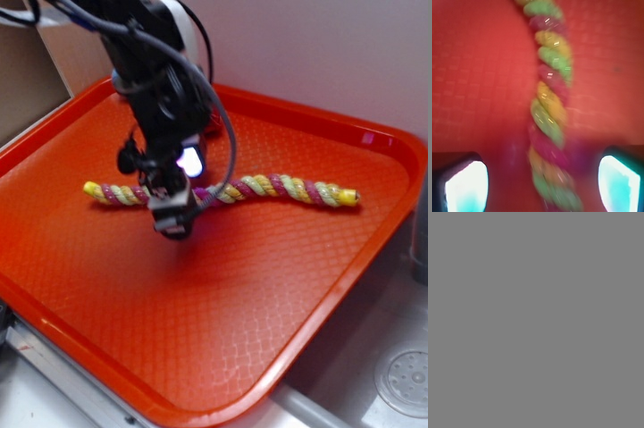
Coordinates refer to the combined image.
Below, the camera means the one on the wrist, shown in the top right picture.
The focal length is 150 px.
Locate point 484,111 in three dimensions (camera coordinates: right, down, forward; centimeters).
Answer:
(-3.5, 0.3, 9.5)

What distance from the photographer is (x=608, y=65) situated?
0.095 m

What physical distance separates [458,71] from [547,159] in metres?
0.083

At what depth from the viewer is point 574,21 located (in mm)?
99

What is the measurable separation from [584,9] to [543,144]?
9.6cm

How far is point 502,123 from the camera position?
0.305 feet

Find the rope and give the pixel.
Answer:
(550, 111)

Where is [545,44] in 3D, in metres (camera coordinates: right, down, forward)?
(0.005, -0.040, 0.094)

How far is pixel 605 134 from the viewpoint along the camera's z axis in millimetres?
89

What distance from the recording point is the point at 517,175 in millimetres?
87

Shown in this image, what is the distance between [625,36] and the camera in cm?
9.7

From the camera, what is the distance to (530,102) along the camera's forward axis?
9.4cm

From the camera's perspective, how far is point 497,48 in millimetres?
99

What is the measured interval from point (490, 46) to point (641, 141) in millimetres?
117

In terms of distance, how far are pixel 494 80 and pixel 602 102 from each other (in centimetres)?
7.2
